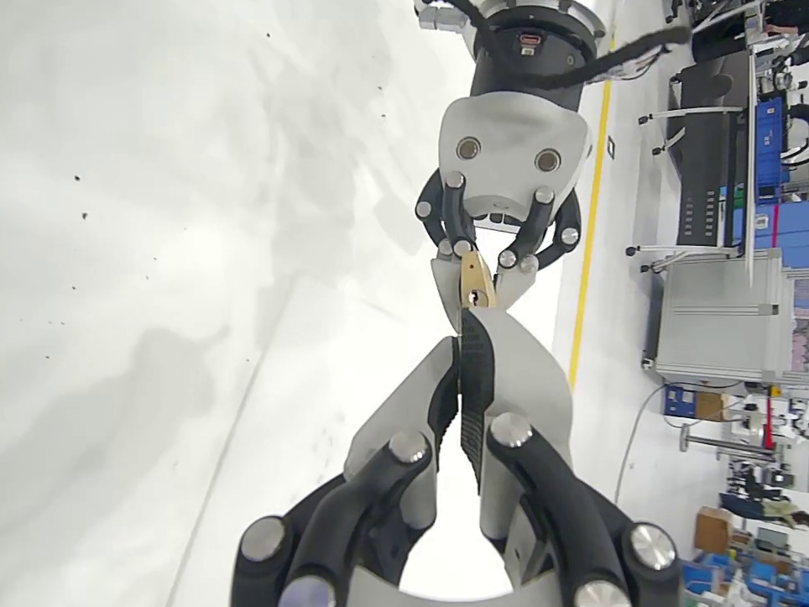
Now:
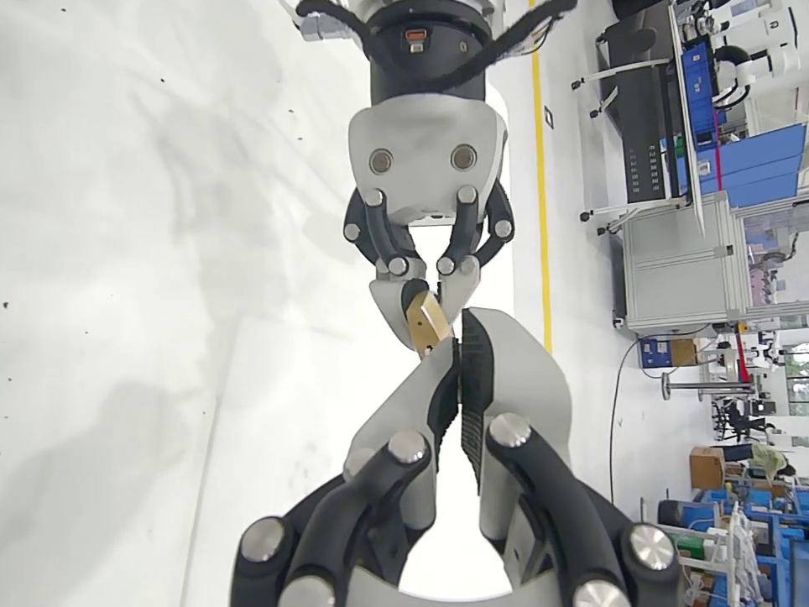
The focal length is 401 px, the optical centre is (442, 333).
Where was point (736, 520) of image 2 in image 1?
[735, 588]
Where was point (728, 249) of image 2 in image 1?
[773, 308]
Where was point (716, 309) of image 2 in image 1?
[751, 367]
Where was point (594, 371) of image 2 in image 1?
[614, 409]
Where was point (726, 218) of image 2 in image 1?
[776, 277]
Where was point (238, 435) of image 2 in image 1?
[278, 390]
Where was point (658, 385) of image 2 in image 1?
[677, 435]
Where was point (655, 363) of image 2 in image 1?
[677, 412]
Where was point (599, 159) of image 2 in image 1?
[654, 196]
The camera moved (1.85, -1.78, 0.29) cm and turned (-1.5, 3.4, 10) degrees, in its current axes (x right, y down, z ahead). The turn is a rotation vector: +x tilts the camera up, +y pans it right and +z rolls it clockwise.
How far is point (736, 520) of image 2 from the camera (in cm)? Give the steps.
Match in image 1: (735, 588)
Lens distortion: too large to triangulate
Depth by eye ≈ 252.7 cm
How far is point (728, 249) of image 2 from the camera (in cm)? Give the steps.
Match in image 1: (773, 308)
Lens distortion: too large to triangulate
Depth by eye ≈ 275.9 cm
